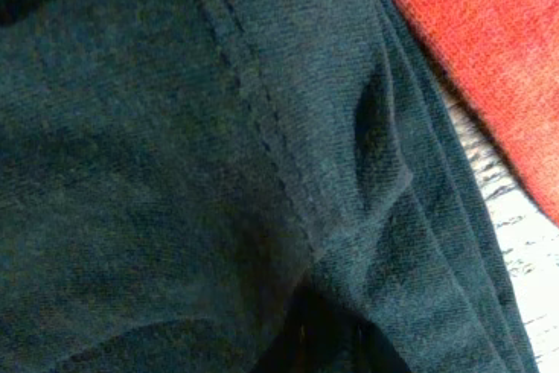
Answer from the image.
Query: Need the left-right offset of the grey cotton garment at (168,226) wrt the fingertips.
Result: Left: 2.8cm
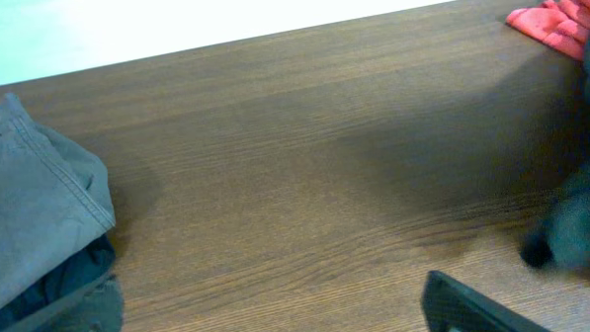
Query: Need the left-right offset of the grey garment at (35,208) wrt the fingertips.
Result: Left: 22.6cm
